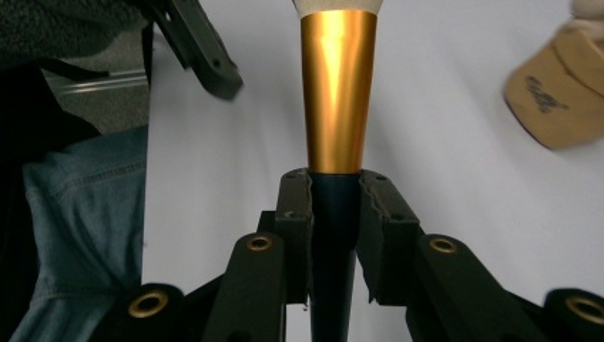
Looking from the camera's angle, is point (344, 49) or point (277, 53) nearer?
point (344, 49)

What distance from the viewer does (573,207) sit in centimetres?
22.4

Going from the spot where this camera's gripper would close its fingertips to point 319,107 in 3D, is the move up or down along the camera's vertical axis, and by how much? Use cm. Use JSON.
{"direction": "up", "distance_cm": 2.4}

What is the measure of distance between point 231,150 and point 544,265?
9.16 inches

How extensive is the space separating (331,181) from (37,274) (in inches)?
10.78

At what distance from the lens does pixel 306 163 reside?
23.9cm

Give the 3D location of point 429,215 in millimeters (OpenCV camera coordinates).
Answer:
(91, 32, 220)

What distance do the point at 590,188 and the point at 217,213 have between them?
27.7 centimetres

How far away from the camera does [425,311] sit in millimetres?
64

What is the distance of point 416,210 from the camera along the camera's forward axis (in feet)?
0.727

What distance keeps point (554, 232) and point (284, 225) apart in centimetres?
23.4

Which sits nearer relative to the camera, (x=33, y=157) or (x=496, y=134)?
(x=496, y=134)

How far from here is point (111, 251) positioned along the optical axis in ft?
0.896

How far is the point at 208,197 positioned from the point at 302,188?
157 mm

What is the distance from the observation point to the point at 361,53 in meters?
0.083

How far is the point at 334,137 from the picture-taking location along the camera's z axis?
0.279 feet

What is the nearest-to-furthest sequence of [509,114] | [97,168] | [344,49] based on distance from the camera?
[344,49] < [509,114] < [97,168]

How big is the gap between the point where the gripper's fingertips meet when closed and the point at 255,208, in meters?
0.117

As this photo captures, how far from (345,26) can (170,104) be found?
0.719 ft

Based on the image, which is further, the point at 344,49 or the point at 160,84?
the point at 160,84

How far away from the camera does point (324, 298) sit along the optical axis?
0.090 metres

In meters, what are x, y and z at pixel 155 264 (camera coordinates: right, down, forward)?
(-0.093, 0.060, 0.198)

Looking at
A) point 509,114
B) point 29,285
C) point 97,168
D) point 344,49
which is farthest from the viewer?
point 97,168

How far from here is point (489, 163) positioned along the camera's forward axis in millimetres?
241

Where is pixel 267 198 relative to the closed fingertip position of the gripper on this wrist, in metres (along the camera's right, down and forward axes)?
(-0.034, 0.014, 0.112)

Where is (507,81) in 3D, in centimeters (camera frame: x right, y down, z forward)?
(17.8, -7.7, 26.5)

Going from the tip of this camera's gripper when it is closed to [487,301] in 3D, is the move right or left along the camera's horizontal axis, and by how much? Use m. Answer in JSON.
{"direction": "right", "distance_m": 0.022}
